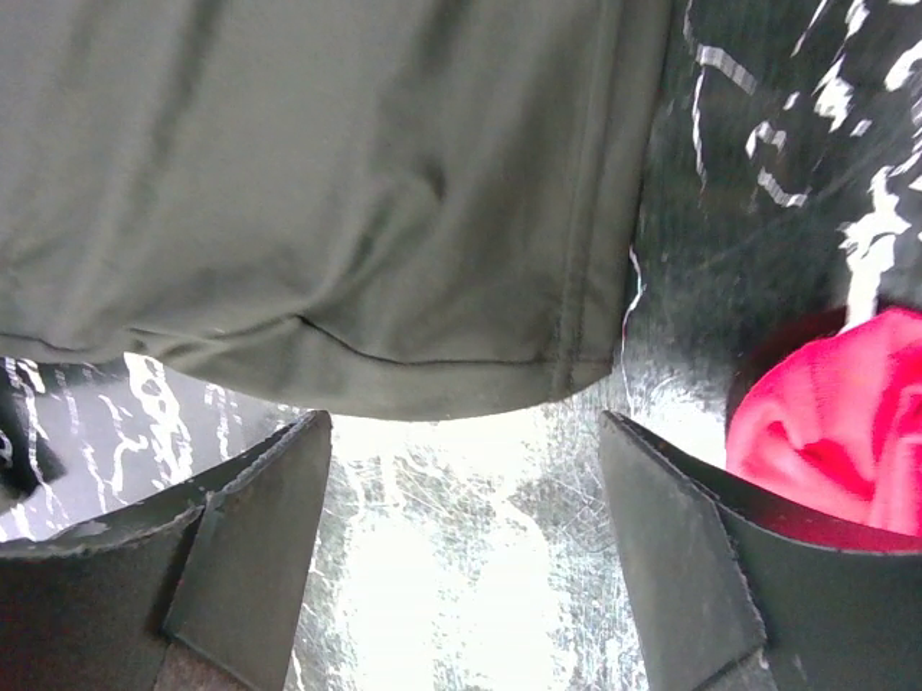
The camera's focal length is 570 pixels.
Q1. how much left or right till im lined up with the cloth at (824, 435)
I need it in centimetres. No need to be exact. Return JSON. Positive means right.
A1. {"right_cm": 10}

